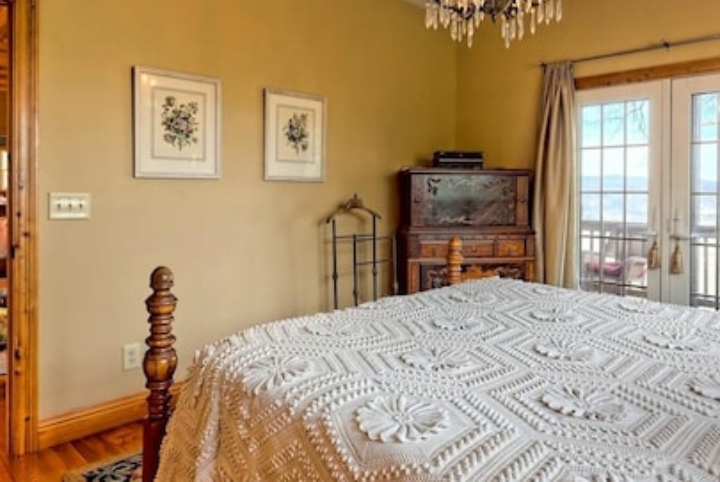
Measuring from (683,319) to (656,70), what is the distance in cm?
230

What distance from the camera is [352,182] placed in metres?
3.81

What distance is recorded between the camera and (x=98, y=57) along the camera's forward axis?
103 inches

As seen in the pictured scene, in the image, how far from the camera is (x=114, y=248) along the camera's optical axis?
2.74 meters

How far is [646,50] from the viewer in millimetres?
3353

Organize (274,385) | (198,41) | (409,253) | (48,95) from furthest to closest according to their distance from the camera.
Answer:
(409,253)
(198,41)
(48,95)
(274,385)

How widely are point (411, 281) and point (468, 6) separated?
2130 mm

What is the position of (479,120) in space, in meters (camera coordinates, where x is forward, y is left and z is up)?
(4.31, -1.00, 1.01)

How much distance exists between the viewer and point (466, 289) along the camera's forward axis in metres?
2.20

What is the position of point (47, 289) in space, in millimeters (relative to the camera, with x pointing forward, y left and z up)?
(2553, 1437, -215)

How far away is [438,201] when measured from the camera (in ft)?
12.5

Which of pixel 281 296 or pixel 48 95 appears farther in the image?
pixel 281 296

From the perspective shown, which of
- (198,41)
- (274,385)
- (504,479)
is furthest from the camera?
(198,41)

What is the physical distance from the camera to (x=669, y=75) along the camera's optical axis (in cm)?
327

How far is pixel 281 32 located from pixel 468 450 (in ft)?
9.83

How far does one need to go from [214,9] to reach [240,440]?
2544mm

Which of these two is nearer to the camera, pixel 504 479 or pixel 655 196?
pixel 504 479

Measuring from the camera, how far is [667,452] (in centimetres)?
88

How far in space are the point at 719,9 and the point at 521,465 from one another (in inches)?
134

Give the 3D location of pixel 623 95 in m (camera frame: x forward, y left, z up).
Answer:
(3.50, -1.81, 1.00)

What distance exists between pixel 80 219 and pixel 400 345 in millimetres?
1898

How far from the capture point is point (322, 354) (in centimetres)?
139

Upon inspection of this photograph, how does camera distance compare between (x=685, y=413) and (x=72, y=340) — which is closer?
(x=685, y=413)
